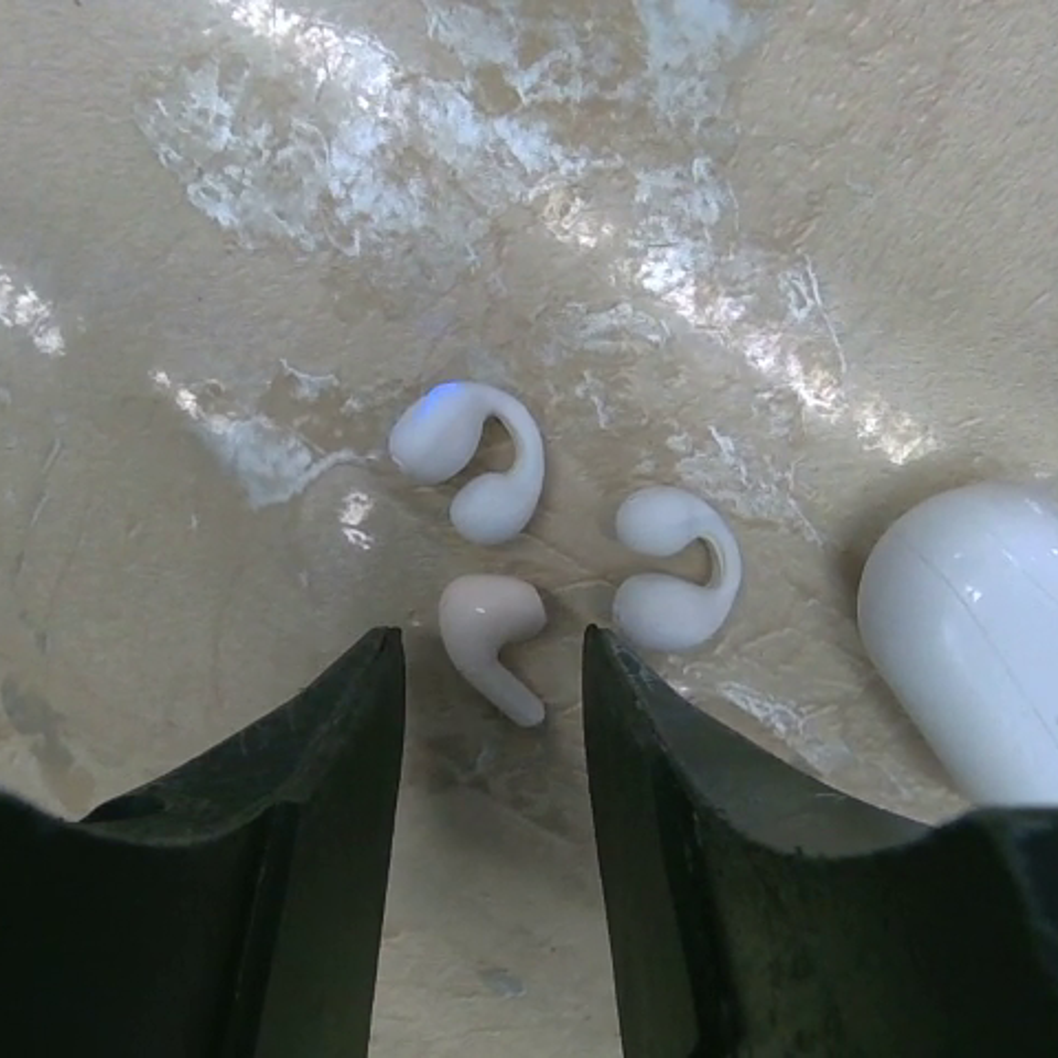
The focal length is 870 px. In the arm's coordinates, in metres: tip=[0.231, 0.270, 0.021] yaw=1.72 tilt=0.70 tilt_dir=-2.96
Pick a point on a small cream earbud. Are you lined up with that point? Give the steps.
Small cream earbud: pixel (492, 635)
Going straight down, the gripper lands at: (493, 634)
Gap right in the image ≈ 0.000 m
Gap up in the image ≈ 0.000 m
Image right, in the arm's axes = (cos(yaw), sin(yaw)) = (cos(1.72), sin(1.72)) = (-0.149, 0.989)
Image up, in the arm's axes = (-sin(yaw), cos(yaw)) = (-0.989, -0.149)
Move = gap right × image right + gap up × image up = 0.000 × (-0.149, 0.989) + 0.000 × (-0.989, -0.149) = (0.000, 0.000) m
Target = tip + move = (0.231, 0.270) + (0.000, 0.000) = (0.231, 0.270) m
Distance to move = √(0.000² + 0.000²) = 0.000 m
Lined up (within 0.02 m)? 0.000 < 0.02, so yes
